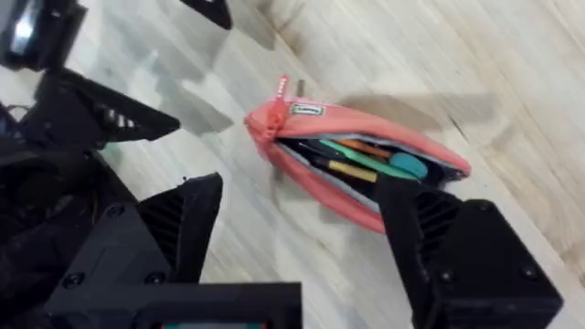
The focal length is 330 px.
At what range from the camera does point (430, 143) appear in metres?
0.308

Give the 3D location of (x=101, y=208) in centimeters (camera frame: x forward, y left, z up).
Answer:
(44.8, 26.2, -6.6)

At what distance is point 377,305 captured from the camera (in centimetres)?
41.8

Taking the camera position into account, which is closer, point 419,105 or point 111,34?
point 419,105

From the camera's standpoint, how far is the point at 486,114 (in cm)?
36.4

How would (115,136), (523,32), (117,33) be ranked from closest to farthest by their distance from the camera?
(115,136)
(523,32)
(117,33)

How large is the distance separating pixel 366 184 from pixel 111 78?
1.152ft

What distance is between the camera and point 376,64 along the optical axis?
0.375 meters

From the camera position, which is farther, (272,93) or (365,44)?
(272,93)

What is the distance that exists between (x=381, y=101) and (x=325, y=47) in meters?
0.089

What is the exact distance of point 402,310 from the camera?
0.414 metres

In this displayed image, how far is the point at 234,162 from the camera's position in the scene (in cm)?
42.2

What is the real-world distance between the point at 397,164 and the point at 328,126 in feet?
0.298

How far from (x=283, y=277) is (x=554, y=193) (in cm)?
32.8

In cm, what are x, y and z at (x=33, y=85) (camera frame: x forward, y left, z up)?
(45.5, 35.9, 10.1)

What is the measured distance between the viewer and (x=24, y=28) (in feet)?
0.702

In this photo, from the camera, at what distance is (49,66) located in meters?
0.236

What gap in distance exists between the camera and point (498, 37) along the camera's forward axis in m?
0.350

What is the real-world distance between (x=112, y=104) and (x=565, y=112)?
1.432 feet

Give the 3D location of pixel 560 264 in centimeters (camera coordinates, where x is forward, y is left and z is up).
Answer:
(37.4, -29.6, -11.8)

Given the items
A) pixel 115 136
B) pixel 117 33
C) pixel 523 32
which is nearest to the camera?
pixel 115 136

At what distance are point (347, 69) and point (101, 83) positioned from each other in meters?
0.318

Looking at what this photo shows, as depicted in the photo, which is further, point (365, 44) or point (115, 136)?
point (365, 44)
